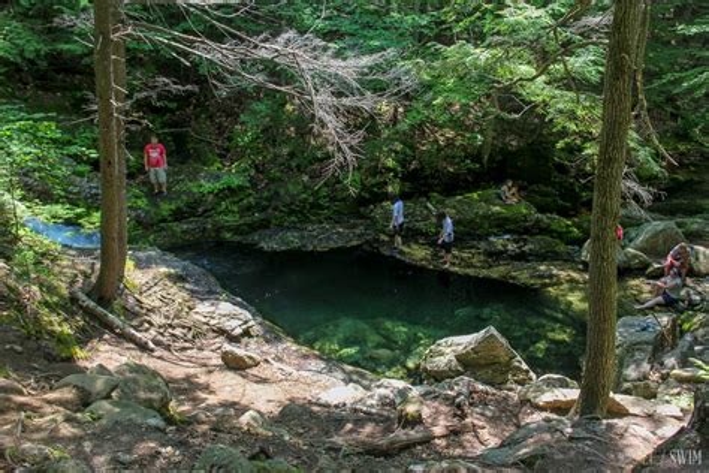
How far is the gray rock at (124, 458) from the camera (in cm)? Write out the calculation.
Edges: (114, 457), (137, 461)
Real size ~ 18.3 cm
Apparent size = sqrt((137 - 114)**2 + (461 - 457)**2) = 23 px
Focal length ~ 600 px
Depth = focal length * real size / apparent size = 600 * 18.3 / 23 = 477.4 cm
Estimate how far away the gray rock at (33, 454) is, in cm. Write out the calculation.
Edges: (6, 454), (54, 454)
Real size ~ 34.4 cm
Apparent size = 54 - 6 = 48 px
Depth = focal length * real size / apparent size = 600 * 34.4 / 48 = 430.0 cm
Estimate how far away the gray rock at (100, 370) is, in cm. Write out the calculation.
Edges: (87, 370), (113, 373)
Real size ~ 27.6 cm
Apparent size = sqrt((113 - 87)**2 + (373 - 370)**2) = 26 px
Depth = focal length * real size / apparent size = 600 * 27.6 / 26 = 636.9 cm
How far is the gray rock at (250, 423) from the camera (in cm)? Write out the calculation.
Edges: (237, 421), (265, 421)
Real size ~ 29.1 cm
Apparent size = 265 - 237 = 28 px
Depth = focal length * real size / apparent size = 600 * 29.1 / 28 = 623.6 cm
